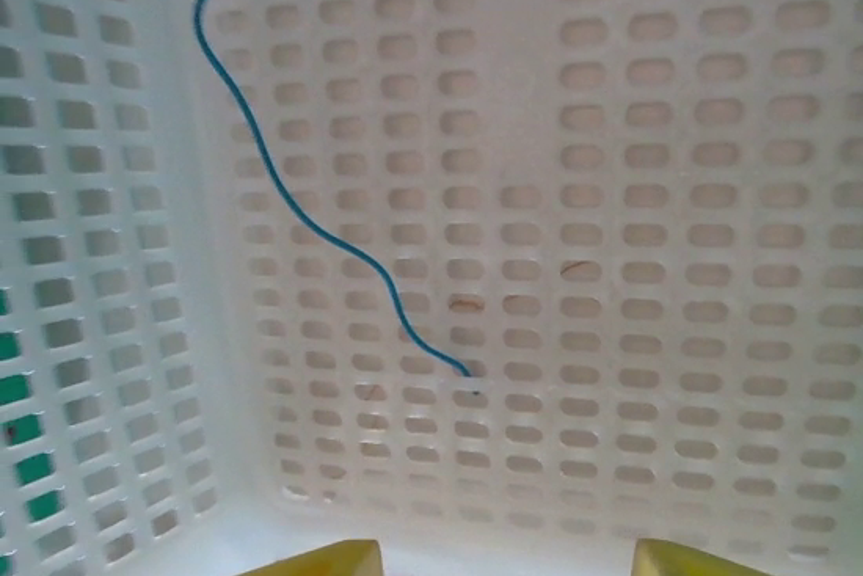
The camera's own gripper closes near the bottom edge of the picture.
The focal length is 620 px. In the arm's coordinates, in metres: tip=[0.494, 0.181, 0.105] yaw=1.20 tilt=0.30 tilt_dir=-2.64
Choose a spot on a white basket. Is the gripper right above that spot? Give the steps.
White basket: pixel (604, 176)
Where the gripper would land: (576, 394)
Error right in the image ≈ 0.005 m
Error up in the image ≈ 0.058 m
Image right, in the arm's axes = (cos(yaw), sin(yaw)) = (cos(1.20), sin(1.20)) = (0.362, 0.932)
Image up, in the arm's axes = (-sin(yaw), cos(yaw)) = (-0.932, 0.362)
Move = error right · image right + error up · image up = 0.005 · (0.362, 0.932) + 0.058 · (-0.932, 0.362) = (-0.052, 0.026) m
New position = tip + move = (0.494, 0.181) + (-0.052, 0.026) = (0.442, 0.207) m
Length of the move = √((-0.052)² + 0.026²) = 0.058 m
Lined up (within 0.02 m)? 0.058 ≥ 0.02, so no
